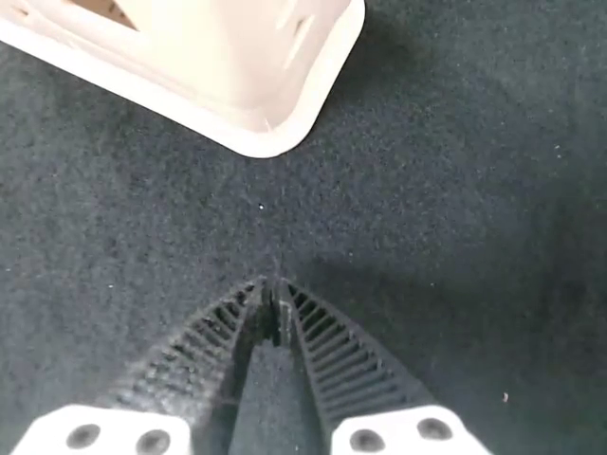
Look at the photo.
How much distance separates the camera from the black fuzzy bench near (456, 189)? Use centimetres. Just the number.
15.2
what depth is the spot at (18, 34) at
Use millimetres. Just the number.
162
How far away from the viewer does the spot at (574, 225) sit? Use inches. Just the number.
5.9
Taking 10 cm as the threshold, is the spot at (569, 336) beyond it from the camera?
yep
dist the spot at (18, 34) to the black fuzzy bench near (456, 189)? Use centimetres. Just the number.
17.4
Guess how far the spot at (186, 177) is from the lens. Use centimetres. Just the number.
15.7
